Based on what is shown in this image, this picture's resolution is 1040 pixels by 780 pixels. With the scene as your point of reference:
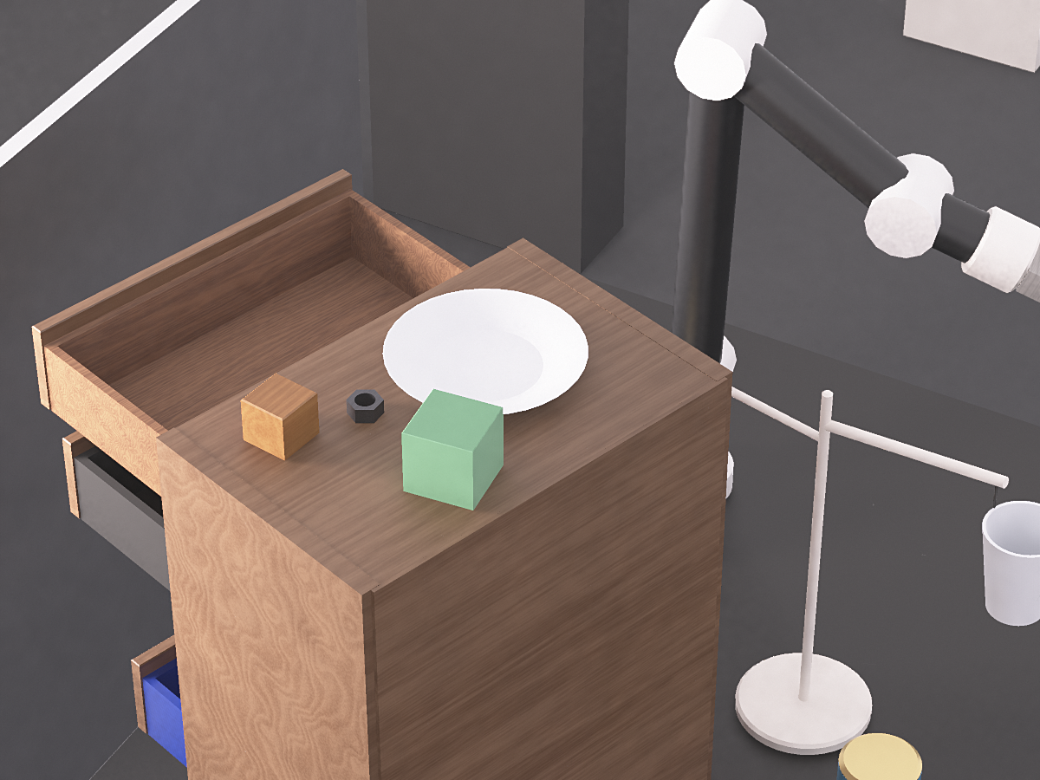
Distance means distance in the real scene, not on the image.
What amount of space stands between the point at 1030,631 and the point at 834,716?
0.243m

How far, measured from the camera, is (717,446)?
257.2cm

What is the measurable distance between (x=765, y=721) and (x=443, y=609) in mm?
654

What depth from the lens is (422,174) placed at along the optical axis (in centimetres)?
484.5

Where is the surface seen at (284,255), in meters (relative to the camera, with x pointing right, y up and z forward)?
(-0.206, 0.118, 2.771)

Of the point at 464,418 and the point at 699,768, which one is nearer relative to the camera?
the point at 464,418

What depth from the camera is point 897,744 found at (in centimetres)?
282.0

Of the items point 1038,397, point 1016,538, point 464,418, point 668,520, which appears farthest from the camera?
point 1038,397

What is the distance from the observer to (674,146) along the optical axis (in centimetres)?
506.9

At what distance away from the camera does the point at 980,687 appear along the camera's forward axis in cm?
303.4

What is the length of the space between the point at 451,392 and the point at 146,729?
19.76 inches

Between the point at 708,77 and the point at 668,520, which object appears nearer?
the point at 668,520

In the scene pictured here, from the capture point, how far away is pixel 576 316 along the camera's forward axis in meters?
2.599

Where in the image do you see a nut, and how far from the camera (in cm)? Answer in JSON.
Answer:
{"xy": [365, 406], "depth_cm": 250.8}

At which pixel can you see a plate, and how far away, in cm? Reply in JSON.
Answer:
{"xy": [486, 348], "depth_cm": 256.0}

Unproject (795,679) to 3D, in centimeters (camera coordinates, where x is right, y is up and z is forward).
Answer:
(26.3, -27.7, 302.3)

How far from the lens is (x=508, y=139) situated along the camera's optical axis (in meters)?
4.716

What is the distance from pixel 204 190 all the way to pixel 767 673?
2.644 feet

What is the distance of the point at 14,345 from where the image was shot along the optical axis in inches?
121.68
